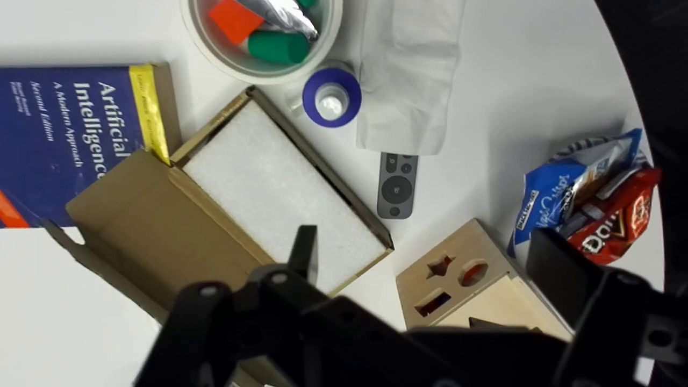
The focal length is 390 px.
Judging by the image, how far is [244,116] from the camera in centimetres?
43.2

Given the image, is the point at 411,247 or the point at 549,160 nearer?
the point at 549,160

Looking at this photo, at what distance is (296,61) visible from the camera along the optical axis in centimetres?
40.0

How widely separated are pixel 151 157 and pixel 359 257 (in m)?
0.267

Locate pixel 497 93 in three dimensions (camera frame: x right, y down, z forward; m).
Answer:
(0.177, -0.119, 0.463)

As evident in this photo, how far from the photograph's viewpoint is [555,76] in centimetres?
45.7

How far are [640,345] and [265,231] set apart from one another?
1.395 feet

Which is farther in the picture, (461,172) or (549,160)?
(461,172)

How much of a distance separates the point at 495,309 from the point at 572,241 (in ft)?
0.367

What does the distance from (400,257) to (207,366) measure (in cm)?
47.2

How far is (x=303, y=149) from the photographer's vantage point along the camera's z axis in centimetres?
45.3

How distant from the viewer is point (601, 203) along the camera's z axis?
0.427 m

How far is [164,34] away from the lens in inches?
17.25

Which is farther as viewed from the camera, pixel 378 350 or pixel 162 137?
pixel 162 137

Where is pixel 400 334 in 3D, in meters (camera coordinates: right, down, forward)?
(0.012, 0.030, 0.086)

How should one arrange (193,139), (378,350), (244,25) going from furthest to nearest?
(193,139) > (244,25) > (378,350)

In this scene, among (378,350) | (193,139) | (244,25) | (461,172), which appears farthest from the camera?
(461,172)

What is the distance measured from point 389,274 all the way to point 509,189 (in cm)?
19.6

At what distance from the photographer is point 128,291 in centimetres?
37.3

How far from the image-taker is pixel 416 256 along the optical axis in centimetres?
54.1

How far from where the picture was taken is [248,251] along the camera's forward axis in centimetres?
47.8

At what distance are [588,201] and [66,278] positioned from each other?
657 millimetres

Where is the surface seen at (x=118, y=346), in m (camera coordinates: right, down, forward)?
(-0.332, 0.221, 0.575)
